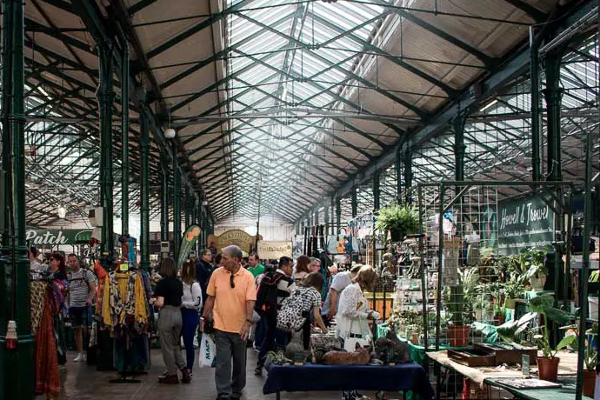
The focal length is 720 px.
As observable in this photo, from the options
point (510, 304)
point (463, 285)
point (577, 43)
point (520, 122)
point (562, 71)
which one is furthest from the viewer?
point (520, 122)

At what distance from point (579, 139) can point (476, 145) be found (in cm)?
408

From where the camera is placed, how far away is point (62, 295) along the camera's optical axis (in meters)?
9.45

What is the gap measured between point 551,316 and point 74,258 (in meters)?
7.94

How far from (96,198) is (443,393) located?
106ft

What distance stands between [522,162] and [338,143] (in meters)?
6.94

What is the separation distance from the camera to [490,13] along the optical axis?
479 inches

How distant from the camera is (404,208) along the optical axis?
34.2 ft

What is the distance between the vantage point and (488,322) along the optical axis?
802cm

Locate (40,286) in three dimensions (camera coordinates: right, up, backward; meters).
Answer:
(-2.42, -0.81, -6.76)

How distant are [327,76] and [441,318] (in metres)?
12.9

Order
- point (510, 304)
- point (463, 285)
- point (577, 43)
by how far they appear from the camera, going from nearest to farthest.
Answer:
point (463, 285), point (510, 304), point (577, 43)

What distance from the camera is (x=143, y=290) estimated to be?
9188 mm

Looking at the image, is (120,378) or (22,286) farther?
(120,378)

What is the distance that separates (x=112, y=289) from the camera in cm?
899

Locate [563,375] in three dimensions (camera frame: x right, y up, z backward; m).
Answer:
(1.98, -1.32, -5.35)

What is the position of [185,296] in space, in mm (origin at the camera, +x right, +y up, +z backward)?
(-1468, -1246, -9276)

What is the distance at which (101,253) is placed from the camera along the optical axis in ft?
35.2

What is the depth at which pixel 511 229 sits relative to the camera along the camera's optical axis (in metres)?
9.93

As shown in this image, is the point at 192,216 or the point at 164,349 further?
the point at 192,216

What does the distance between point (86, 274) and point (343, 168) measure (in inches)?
757

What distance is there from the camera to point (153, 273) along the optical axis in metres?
16.2

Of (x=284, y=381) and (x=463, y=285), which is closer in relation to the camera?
(x=284, y=381)
